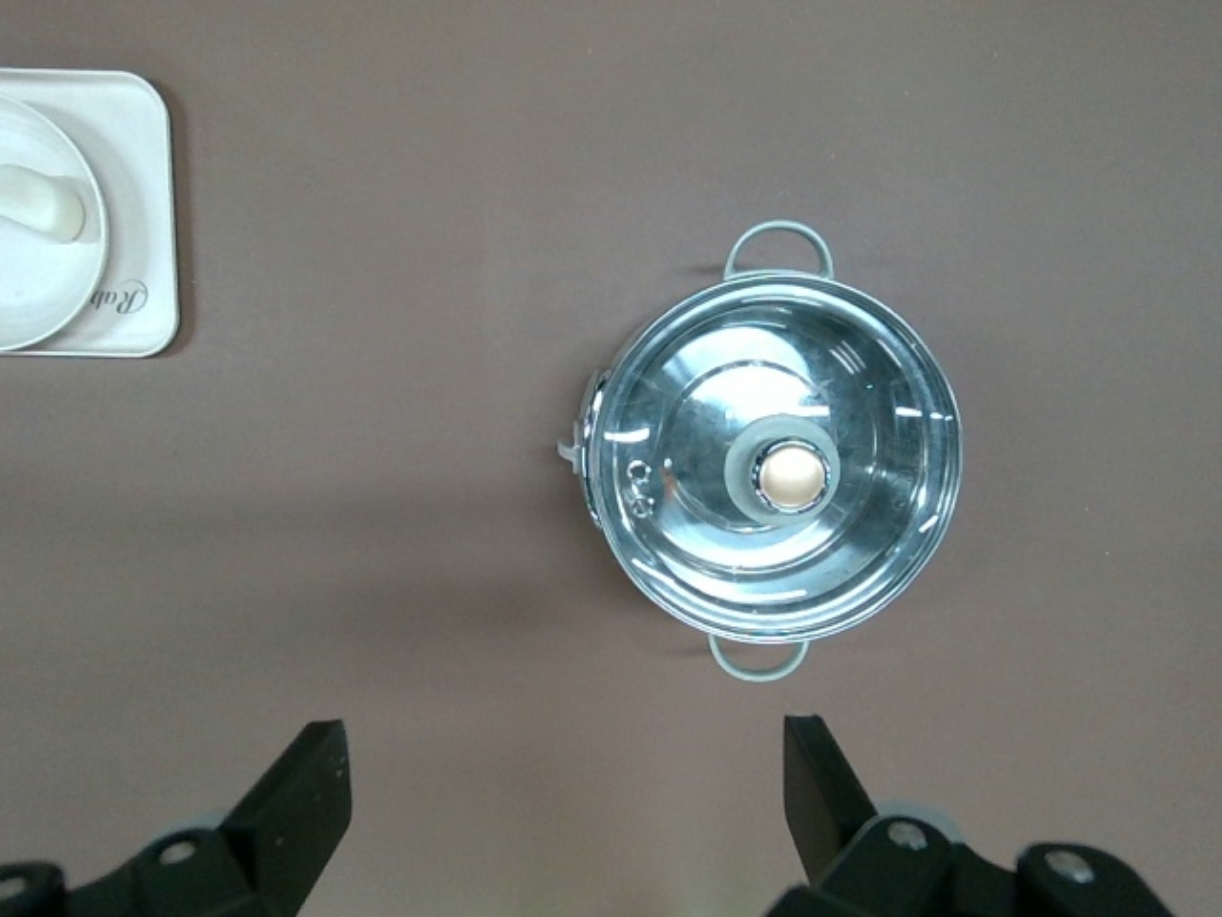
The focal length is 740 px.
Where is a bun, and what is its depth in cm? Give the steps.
Pixel: (42, 203)
Opposite edges: (33, 231), (47, 177)
Span in the image = √((47 - 33)² + (231 - 177)²) = 56 px
Real span ≈ 4.4 cm
Depth = focal length · real span / span in the image = 740 · 4.4 / 56 = 58.1 cm
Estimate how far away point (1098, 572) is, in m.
0.614
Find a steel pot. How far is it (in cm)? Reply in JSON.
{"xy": [774, 476], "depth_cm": 42.3}
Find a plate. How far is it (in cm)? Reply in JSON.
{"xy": [39, 289], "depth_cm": 59.8}
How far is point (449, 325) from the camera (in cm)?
60.0
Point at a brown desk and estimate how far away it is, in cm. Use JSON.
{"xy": [382, 533], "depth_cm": 62.2}
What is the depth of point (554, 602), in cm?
62.7
